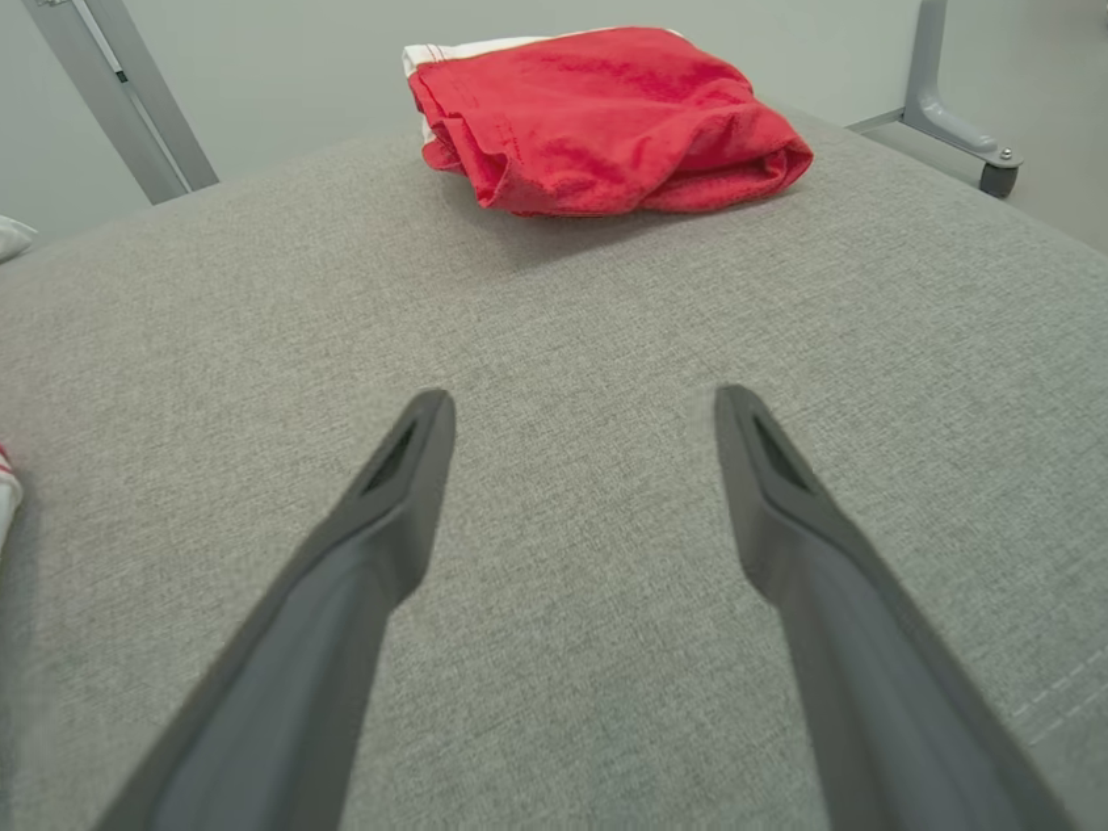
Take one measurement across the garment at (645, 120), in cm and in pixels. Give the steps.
Actual size ≈ 16.0 cm
Edge pixels: (423, 129), (778, 115)
Size in the image = √((778 − 423)² + (129 − 115)²) = 355 px
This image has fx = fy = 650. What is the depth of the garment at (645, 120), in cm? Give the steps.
Depth = focal length × actual size / size in the image = 650 × 16.0 / 355 = 29.3 cm
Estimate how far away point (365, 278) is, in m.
0.288
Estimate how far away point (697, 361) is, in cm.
22.6
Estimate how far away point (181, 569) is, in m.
0.194
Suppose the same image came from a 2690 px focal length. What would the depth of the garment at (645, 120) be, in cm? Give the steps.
Depth = focal length × actual size / size in the image = 2690 × 16.0 / 355 = 121.2 cm
